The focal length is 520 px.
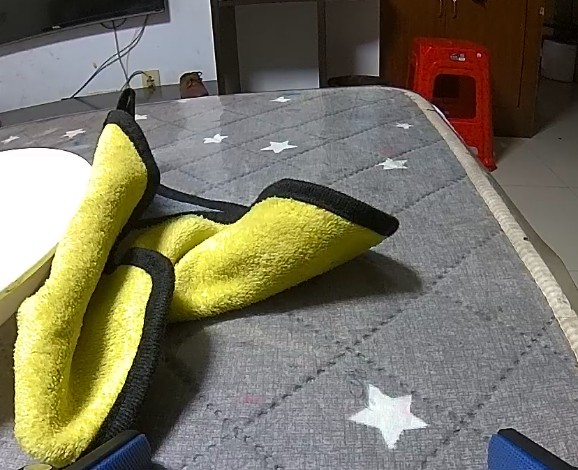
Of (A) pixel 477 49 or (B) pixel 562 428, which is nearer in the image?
(B) pixel 562 428

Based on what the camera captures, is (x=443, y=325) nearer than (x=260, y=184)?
Yes

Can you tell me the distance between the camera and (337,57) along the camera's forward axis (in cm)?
213.8

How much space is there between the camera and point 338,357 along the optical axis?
188 millimetres

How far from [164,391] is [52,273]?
0.060 meters

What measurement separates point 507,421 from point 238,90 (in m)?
2.099

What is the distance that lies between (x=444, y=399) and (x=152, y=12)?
233.5 cm

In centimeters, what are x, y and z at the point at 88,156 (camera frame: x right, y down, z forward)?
(-16.8, -6.9, 41.4)

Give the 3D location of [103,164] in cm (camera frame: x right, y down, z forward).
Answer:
(-8.2, -3.3, 22.2)

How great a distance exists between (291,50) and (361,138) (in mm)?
1829

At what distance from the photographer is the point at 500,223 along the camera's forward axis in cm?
27.3

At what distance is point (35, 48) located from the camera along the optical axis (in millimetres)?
2195

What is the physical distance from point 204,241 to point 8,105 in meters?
2.627

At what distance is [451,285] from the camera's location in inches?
8.82

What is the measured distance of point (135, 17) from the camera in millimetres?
2152

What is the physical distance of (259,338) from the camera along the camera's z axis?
7.91 inches

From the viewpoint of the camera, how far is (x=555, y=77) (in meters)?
3.295

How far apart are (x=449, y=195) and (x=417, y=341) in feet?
0.455

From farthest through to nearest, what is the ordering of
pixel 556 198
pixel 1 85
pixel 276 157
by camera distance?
pixel 1 85 → pixel 556 198 → pixel 276 157

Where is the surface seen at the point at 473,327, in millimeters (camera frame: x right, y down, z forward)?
(74, 36, 198)

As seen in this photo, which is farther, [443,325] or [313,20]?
[313,20]

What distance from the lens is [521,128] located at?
7.564ft

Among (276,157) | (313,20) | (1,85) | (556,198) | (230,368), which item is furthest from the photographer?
(1,85)
